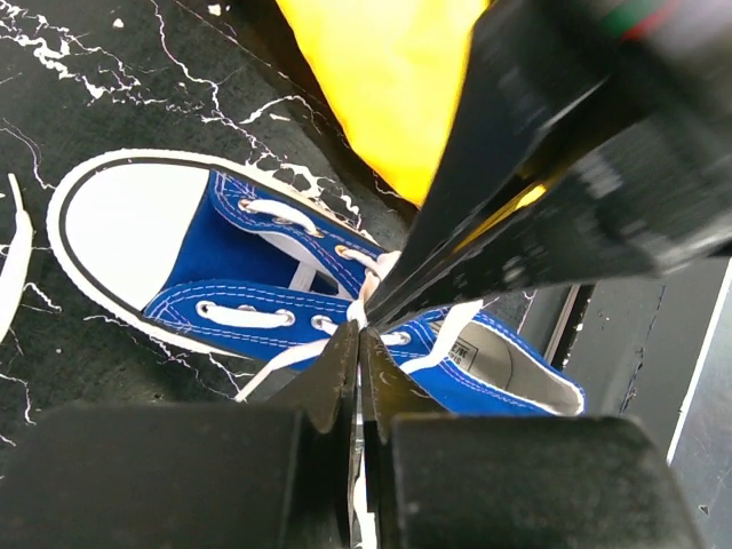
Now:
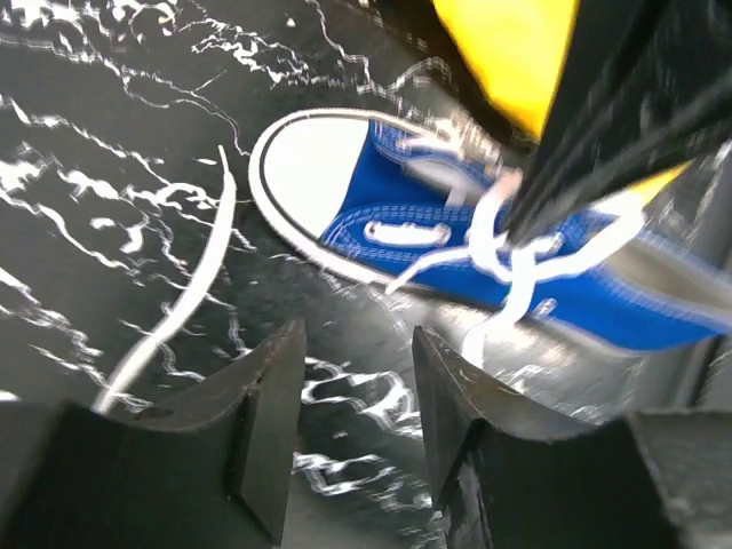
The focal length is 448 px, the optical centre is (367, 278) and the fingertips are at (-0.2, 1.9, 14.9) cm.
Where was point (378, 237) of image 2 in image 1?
[211, 317]
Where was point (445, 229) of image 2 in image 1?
[289, 315]
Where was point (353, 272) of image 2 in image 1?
[187, 343]
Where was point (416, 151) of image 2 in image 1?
[262, 218]
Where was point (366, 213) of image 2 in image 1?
[198, 291]
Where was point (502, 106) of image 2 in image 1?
[366, 159]
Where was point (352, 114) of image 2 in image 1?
[189, 160]
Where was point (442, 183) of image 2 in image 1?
[289, 255]
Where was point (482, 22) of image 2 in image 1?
[348, 68]
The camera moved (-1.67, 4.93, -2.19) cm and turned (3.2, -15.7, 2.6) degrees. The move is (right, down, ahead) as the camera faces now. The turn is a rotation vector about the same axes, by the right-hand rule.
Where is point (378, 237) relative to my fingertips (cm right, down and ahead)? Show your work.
Match in image 1: (211, 317)
Lens distortion: small
With the camera's turn undone = (211, 317) rotated by (-3.2, 15.7, -2.6) degrees = (341, 344)
Disparity in y = 344 - 237 = 107 px
Pixels from centre = 344 - 278 = 66 px
Depth = (focal length * move down - pixels from centre * move ahead) / disparity = (448 * 4.93 - 66 * (-2.19)) / 107 = (2208.64 - (-144.54)) / 107 = 2353.18 / 107 = 22.0 cm
Right of the camera = (x - centre x) * depth / focal length = (378 - 367) * 22.0 / 448 = 0.5 cm
Down from the camera = (y - centre y) * depth / focal length = (237 - 278) * 22.0 / 448 = -2.0 cm
From the fingertips = (right, down, depth) - fingertips = (0.5, -2.0, 22.0) - (-0.2, 1.9, 14.9) = (0.7, -3.9, 7.1) cm
Is that point where the fingertips would close? no
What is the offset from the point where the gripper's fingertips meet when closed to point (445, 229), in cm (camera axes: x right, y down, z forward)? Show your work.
Match in image 1: (289, 315)
Lens distortion: small
With the camera's turn undone = (289, 315) rotated by (-3.2, 15.7, -2.6) degrees = (415, 341)
Disparity in y = 341 - 229 = 112 px
Pixels from centre = 341 - 278 = 63 px
Depth = (focal length * move down - pixels from centre * move ahead) / disparity = (448 * 4.93 - 63 * (-2.19)) / 112 = (2208.64 - (-137.97)) / 112 = 2346.61 / 112 = 21.0 cm
Right of the camera = (x - centre x) * depth / focal length = (445 - 367) * 21.0 / 448 = 3.7 cm
Down from the camera = (y - centre y) * depth / focal length = (229 - 278) * 21.0 / 448 = -2.3 cm
From the fingertips = (right, down, depth) - fingertips = (3.7, -2.3, 21.0) - (-0.2, 1.9, 14.9) = (3.9, -4.2, 6.1) cm
Is that point where the fingertips would close? no
